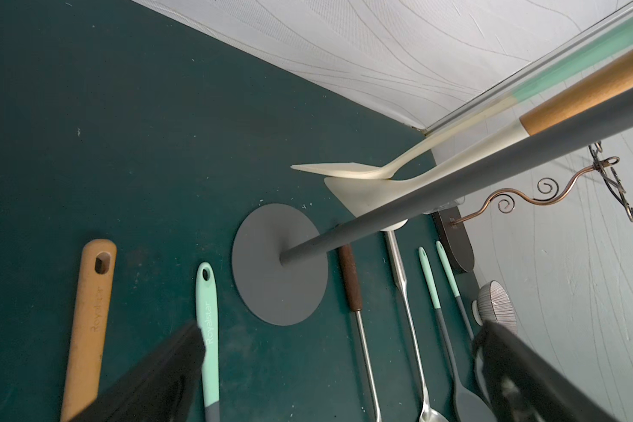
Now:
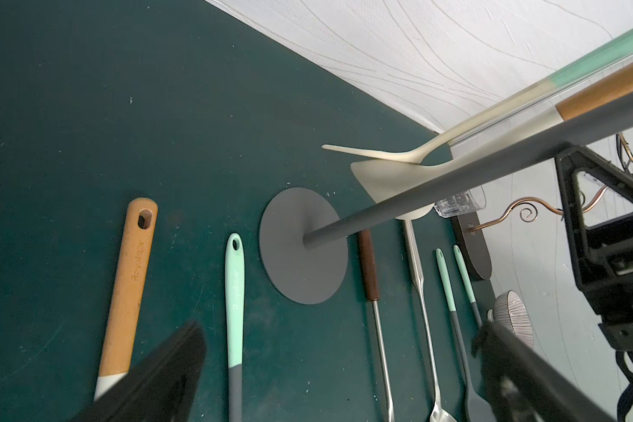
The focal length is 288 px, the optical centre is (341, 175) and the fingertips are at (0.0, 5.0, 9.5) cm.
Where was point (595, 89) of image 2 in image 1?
[557, 101]
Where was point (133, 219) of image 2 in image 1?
[89, 265]
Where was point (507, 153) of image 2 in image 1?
[476, 169]
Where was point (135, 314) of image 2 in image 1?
[96, 369]
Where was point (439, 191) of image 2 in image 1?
[415, 207]
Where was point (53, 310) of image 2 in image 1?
out of view
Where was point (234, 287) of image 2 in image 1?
[207, 321]
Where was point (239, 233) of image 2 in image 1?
[209, 261]
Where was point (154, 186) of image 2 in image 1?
[110, 223]
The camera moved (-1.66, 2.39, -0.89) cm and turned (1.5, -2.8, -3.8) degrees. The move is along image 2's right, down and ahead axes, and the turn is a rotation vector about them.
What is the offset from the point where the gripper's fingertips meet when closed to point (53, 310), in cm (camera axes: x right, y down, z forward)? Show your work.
Match in image 1: out of view, so can't triangulate
Depth by eye ≈ 20.0 cm
Right of the camera ≈ -20.0 cm
Down from the camera ≈ 8.9 cm
From the fingertips = (right, down, depth) - fingertips = (-20.0, 8.9, 20.0) - (0.0, 5.0, 9.5) = (-20.0, 3.9, 10.5) cm
Between the fingers? no
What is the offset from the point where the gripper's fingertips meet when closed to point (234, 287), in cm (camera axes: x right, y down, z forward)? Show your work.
Match in image 1: (207, 321)
Lens distortion: small, but non-square pixels can throw off triangulation
Depth by eye ≈ 28.1 cm
Right of the camera ≈ -10.4 cm
Down from the camera ≈ 10.3 cm
From the fingertips = (right, down, depth) - fingertips = (-10.4, 10.3, 28.1) - (0.0, 5.0, 9.5) = (-10.4, 5.3, 18.6) cm
Between the fingers? no
